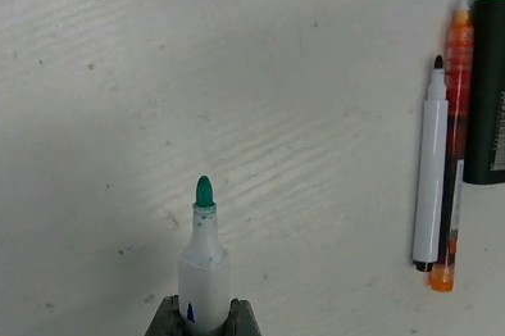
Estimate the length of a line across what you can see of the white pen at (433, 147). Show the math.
Real span ≈ 8.9 cm
Endpoints: (424, 271), (440, 55)
Span in pixels = √((440 − 424)² + (271 − 55)²) = 217 px
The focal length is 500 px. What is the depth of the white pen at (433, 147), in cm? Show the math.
Depth = focal length × real span ÷ span in pixels = 500 × 8.9 ÷ 217 = 20.5 cm
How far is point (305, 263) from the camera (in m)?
0.20
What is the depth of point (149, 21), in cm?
15.9
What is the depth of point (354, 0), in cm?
18.2
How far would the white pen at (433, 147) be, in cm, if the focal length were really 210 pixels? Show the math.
Depth = focal length × real span ÷ span in pixels = 210 × 8.9 ÷ 217 = 8.6 cm
